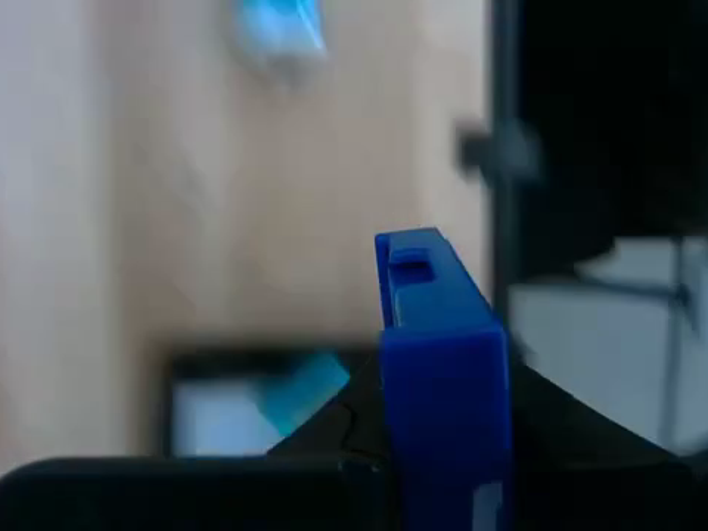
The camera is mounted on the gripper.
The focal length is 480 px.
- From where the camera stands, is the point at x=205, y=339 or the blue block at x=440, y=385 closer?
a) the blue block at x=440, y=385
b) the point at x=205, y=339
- a
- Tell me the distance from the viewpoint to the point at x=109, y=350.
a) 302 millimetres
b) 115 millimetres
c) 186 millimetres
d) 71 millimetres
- c
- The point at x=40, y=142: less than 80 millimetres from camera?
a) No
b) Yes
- a
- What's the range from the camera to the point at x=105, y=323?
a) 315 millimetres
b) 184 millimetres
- b
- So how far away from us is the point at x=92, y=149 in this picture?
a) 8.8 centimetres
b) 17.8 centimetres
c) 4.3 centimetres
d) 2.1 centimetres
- b
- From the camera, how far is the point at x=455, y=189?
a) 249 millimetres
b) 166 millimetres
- a
